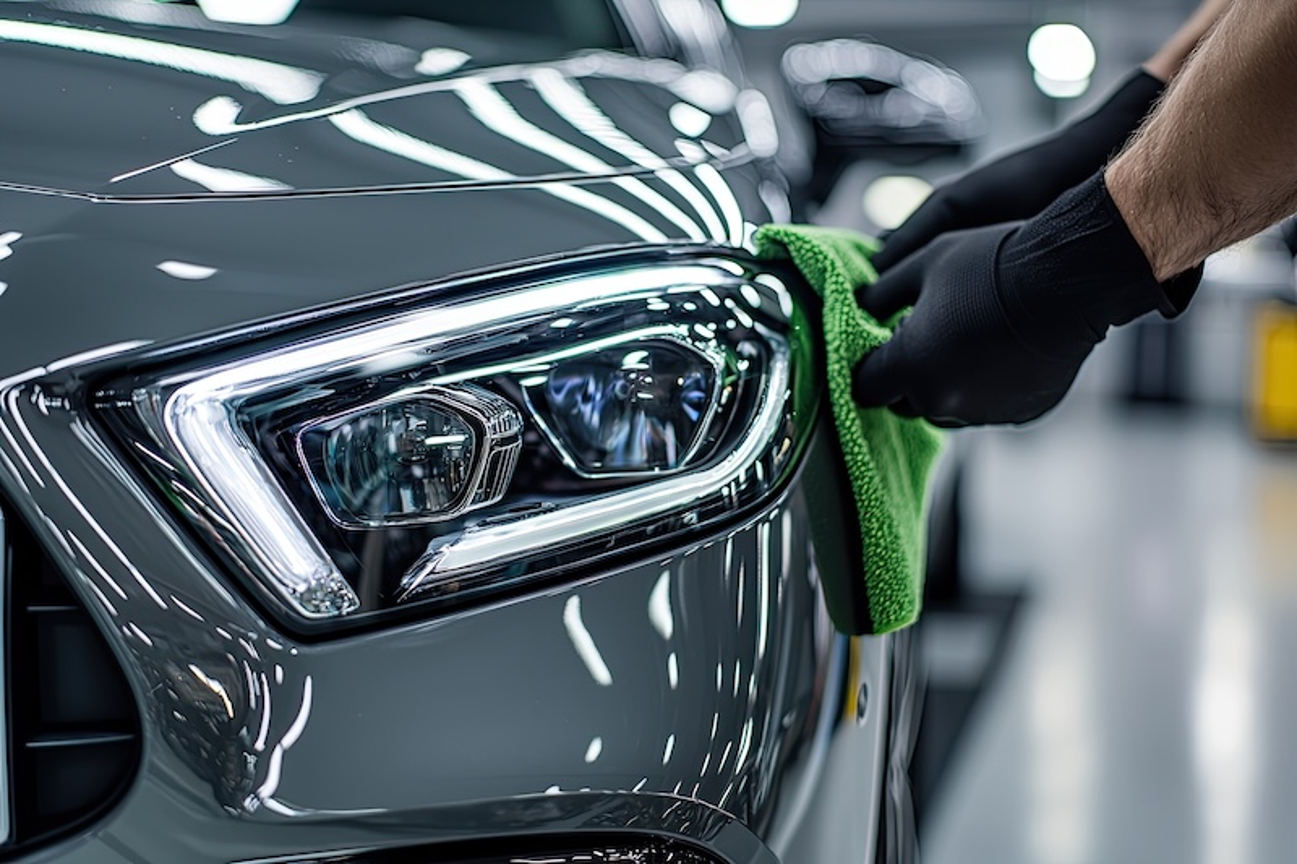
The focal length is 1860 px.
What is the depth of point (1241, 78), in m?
1.10
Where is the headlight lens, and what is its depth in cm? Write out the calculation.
Location: (479, 433)
Edges: (162, 482), (809, 375)
Size in the image = sqrt((809 - 162)^2 + (482 - 375)^2) = 656 px
True size: about 37.4 cm
Distance = focal length * true size / size in the image = 1860 * 37.4 / 656 = 106.0 cm
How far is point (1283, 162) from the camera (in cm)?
111.4
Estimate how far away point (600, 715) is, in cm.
103.9
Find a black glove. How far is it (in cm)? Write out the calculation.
Location: (1010, 313)
Edges: (855, 388), (1198, 268)
Size in the image = sqrt((1198 - 855)^2 + (388 - 268)^2) = 363 px
True size: about 23.7 cm
Distance = focal length * true size / size in the image = 1860 * 23.7 / 363 = 121.4 cm
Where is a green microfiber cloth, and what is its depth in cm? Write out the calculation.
Location: (866, 430)
Edges: (821, 229), (915, 618)
Size in the image = sqrt((915 - 821)^2 + (618 - 229)^2) = 400 px
True size: about 25.9 cm
Distance = focal length * true size / size in the image = 1860 * 25.9 / 400 = 120.4 cm
